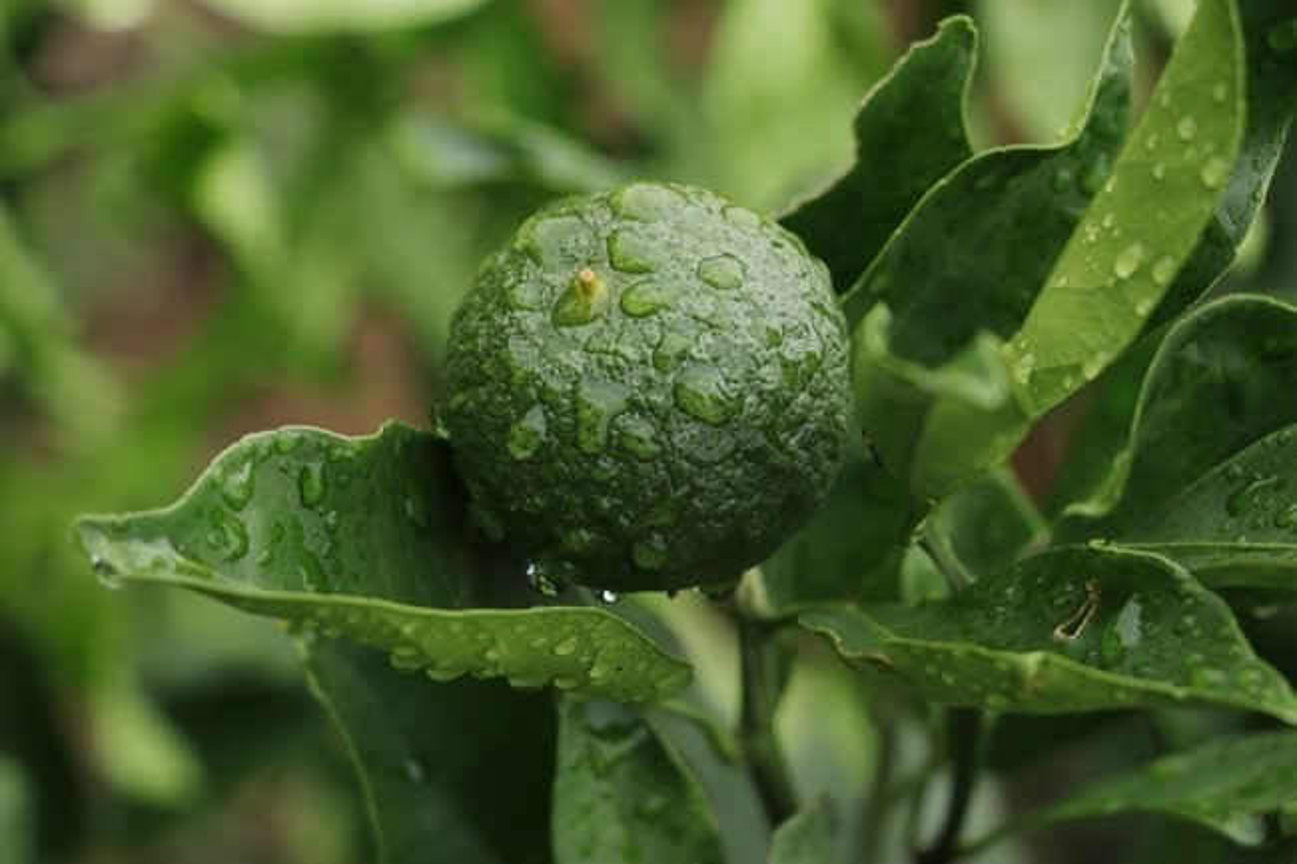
Query: width of the unripe lime seen at x=647, y=390? Round it.
Result: A grasp on the unripe lime seen at x=647, y=390 requires a jaw opening of about 4 centimetres.
Query: Where along the depth axis is the water droplet on fruit seen at x=597, y=412, counting from the camera? Round it.
Result: The distance from the camera to the water droplet on fruit seen at x=597, y=412 comes out to 23 centimetres.
Query: How far from the green leaf seen at x=374, y=561 is the water droplet on fruit seen at x=597, y=412? Round it.
Result: A string stretched from the water droplet on fruit seen at x=597, y=412 to the green leaf seen at x=374, y=561 would measure 3 centimetres.
